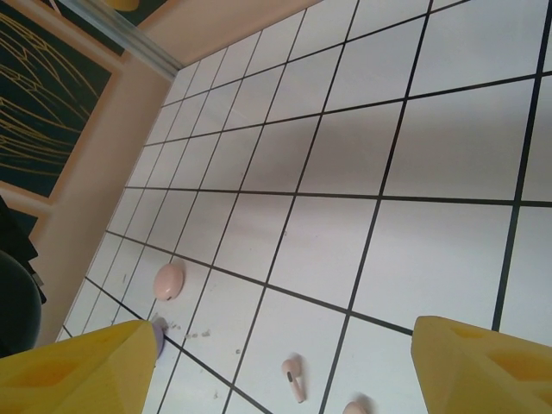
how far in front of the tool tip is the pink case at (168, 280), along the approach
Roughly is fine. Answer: The fingertips would draw level with the pink case at (168, 280) after a forward move of 28 centimeters.
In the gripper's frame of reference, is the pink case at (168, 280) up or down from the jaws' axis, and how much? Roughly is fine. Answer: The TCP, moving up or down in gripper coordinates to center on the pink case at (168, 280), needs to go 20 centimeters down.
